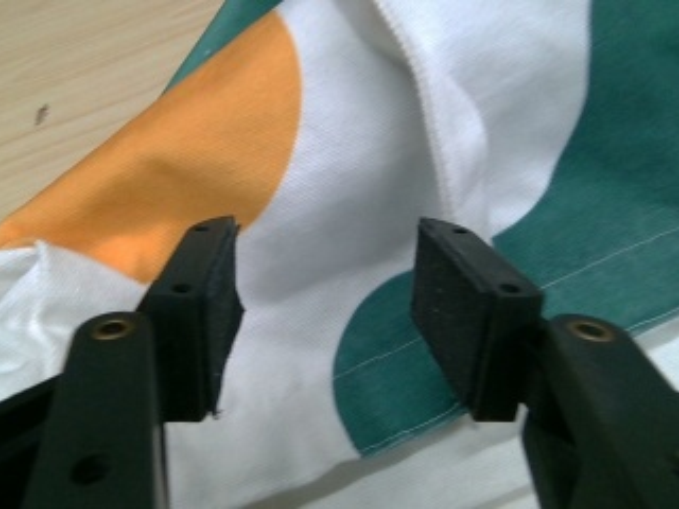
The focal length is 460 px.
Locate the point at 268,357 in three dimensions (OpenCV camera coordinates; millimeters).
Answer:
(-24, 35, 154)

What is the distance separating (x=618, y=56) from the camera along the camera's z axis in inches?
6.46

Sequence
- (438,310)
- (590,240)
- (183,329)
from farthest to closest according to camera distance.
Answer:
(590,240), (438,310), (183,329)

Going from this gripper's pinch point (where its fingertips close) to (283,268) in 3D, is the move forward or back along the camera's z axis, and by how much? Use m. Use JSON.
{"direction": "forward", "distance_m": 0.039}

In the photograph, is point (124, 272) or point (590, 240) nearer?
point (124, 272)

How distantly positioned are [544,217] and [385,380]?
0.271 feet

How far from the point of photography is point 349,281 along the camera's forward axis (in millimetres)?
163

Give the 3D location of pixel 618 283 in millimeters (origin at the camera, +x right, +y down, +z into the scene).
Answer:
(93, 10, 162)

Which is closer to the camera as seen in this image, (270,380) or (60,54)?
(270,380)

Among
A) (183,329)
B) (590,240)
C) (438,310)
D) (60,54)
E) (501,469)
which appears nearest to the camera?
(183,329)

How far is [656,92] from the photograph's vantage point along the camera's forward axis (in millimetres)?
169

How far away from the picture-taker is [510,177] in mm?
169

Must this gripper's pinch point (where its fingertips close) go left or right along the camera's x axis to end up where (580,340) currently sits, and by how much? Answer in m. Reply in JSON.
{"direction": "right", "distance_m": 0.037}

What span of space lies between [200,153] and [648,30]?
155 mm

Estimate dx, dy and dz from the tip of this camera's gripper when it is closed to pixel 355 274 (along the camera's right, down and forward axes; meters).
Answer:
(0.006, 0.005, 0.051)

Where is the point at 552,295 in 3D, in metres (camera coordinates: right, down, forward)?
(0.071, 0.014, 0.161)

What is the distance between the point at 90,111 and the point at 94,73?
0.032 m

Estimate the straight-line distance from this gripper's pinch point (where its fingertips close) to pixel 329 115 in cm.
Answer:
5.0

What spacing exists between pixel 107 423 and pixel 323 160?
101 millimetres

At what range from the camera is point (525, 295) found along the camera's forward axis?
79 millimetres

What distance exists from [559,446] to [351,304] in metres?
0.097

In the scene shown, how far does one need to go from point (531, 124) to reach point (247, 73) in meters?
0.097

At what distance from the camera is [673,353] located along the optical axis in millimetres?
148

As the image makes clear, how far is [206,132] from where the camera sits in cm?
13.2

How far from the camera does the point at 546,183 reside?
0.173 m

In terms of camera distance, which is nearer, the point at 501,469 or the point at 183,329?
the point at 183,329

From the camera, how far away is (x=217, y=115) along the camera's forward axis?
0.133 m
